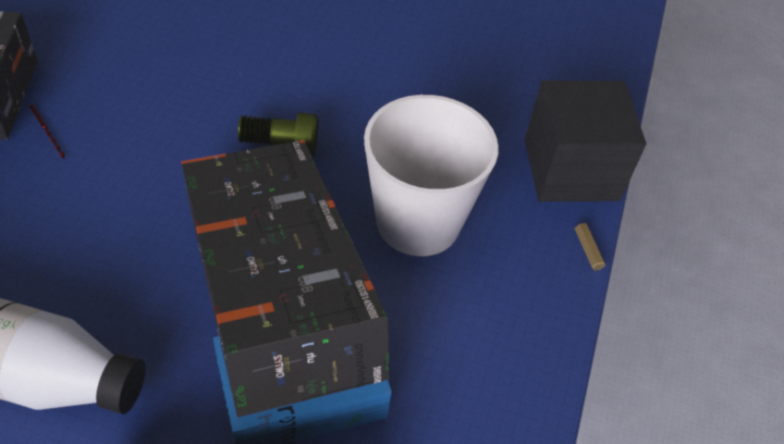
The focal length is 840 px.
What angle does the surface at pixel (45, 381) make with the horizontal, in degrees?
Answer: 53 deg.
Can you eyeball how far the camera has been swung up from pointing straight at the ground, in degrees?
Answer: 38 deg.
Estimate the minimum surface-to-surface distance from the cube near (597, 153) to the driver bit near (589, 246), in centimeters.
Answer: 2.5 cm.
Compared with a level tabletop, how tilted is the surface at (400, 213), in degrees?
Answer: 81 deg.
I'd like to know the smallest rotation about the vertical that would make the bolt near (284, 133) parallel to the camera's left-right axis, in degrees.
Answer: 4 deg.
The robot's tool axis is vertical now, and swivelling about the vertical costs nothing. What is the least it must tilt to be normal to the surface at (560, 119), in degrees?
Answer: 0 deg.
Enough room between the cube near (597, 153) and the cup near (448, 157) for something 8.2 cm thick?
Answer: Nope.
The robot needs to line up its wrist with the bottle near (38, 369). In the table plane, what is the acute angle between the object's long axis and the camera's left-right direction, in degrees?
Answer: 15 deg.
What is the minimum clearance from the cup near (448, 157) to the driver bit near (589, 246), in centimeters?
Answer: 7.6 cm.
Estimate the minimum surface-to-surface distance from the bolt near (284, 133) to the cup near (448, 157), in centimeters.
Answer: 5.5 cm.
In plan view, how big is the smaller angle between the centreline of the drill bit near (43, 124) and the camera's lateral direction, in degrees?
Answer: 54 deg.
